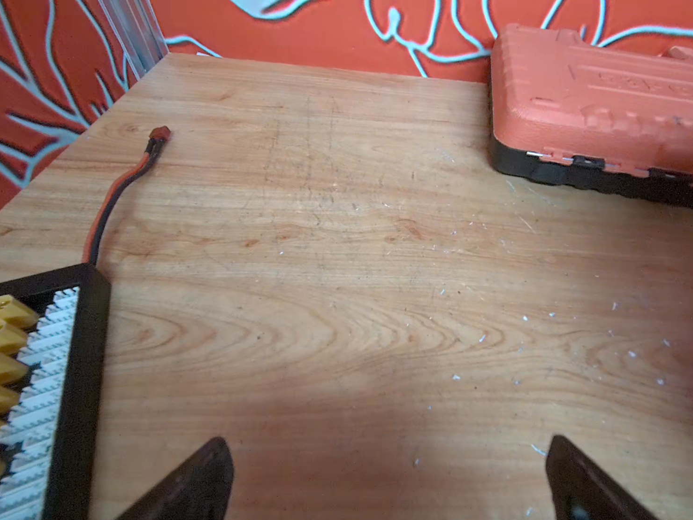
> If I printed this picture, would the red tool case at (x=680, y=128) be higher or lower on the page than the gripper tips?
Higher.
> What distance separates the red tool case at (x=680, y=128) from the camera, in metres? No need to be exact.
0.24 m.
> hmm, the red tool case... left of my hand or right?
Right.
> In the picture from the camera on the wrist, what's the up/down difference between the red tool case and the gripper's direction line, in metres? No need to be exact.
0.07 m up.
